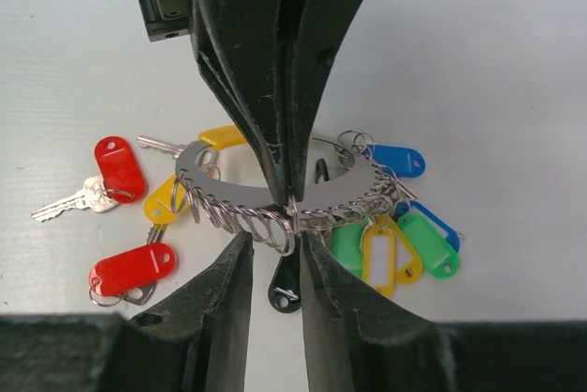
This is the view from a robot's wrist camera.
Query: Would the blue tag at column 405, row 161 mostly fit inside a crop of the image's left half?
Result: no
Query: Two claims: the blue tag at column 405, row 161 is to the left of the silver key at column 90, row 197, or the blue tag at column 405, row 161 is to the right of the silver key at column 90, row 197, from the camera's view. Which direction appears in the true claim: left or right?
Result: right
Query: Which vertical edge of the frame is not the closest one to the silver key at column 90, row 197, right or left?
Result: right
